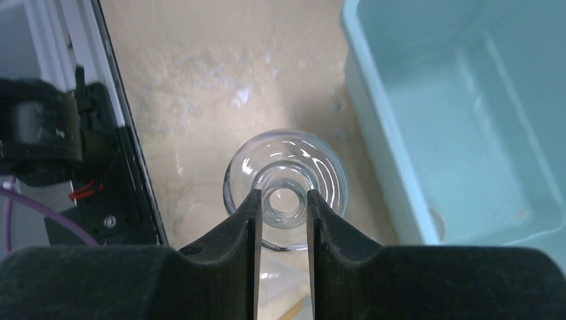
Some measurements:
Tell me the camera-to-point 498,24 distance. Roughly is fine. 32 cm.
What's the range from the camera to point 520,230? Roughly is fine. 34 cm.
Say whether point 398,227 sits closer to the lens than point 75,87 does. Yes.
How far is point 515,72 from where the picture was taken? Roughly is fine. 32 cm.
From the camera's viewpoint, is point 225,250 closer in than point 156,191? Yes.
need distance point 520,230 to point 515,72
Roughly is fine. 19 cm.
